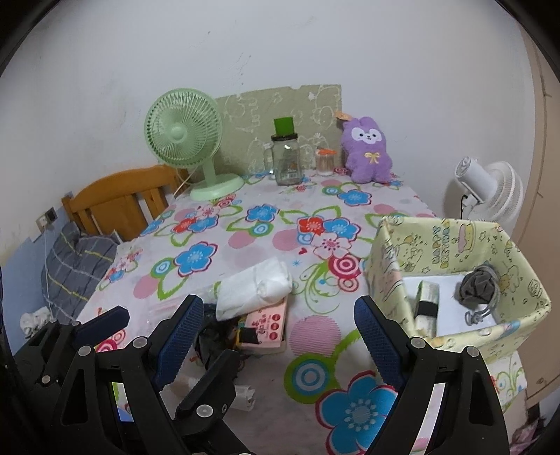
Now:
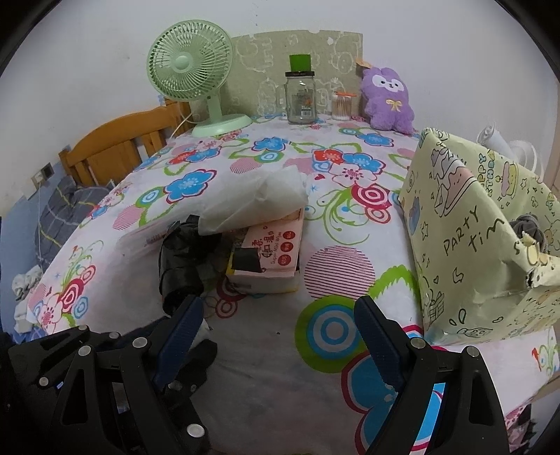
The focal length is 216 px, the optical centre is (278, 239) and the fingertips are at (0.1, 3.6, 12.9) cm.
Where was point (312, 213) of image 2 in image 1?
[295, 287]
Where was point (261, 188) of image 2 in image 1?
[260, 286]
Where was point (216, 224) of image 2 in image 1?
[229, 313]
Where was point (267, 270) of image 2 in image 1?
[262, 342]
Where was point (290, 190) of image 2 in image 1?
[280, 286]
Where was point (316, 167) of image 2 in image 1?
[300, 240]
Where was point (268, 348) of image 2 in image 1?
[266, 389]
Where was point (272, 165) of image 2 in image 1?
[264, 240]
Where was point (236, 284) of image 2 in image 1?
[242, 349]
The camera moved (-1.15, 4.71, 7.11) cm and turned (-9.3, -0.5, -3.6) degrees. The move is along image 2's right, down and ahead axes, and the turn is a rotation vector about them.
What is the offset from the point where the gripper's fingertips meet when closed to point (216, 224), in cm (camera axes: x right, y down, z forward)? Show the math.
Match in image 1: (229, 313)
Lens distortion: too large to triangulate
Depth by eye ≈ 15.7 cm
Right of the camera = (x - centre x) × depth / focal length = (216 - 278) × 15.7 / 216 = -4.5 cm
Down from the camera = (y - centre y) × depth / focal length = (224 - 239) × 15.7 / 216 = -1.1 cm
Offset = (right, down, depth) - fingertips = (-4.5, -1.1, 15.7) - (0.1, 3.6, 12.9) = (-4.6, -4.7, 2.8) cm
Would the fingertips close on that exact spot? no
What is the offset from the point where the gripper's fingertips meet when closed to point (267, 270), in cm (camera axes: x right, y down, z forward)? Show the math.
Match in image 1: (262, 342)
Lens distortion: too large to triangulate
Depth by eye ≈ 13.6 cm
Right of the camera = (x - centre x) × depth / focal length = (267 - 278) × 13.6 / 216 = -0.7 cm
Down from the camera = (y - centre y) × depth / focal length = (270 - 239) × 13.6 / 216 = 2.0 cm
Offset = (right, down, depth) - fingertips = (-0.7, 2.0, 13.6) - (0.1, 3.6, 12.9) = (-0.8, -1.6, 0.7) cm
Would the fingertips close on that exact spot? maybe
